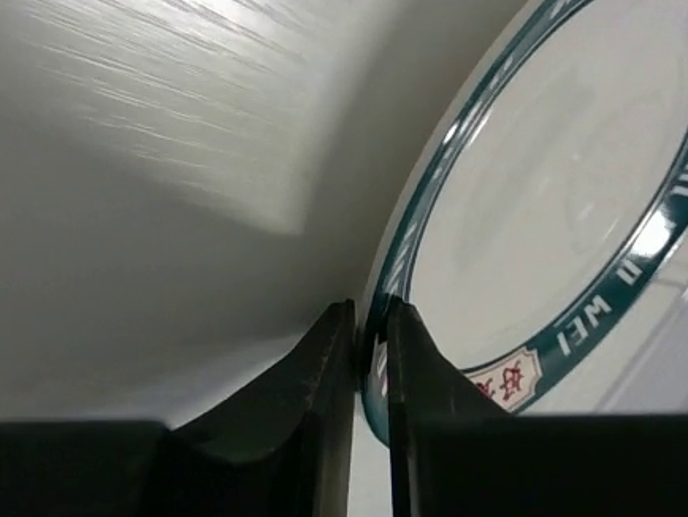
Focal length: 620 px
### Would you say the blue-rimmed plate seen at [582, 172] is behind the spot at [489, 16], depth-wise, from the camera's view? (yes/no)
yes

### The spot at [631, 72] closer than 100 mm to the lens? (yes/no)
no

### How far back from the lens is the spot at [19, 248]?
about 8.7 cm

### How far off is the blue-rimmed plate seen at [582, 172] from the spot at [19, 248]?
about 15.3 cm

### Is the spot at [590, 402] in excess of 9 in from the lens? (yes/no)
yes

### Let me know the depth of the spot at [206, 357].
about 12.3 cm

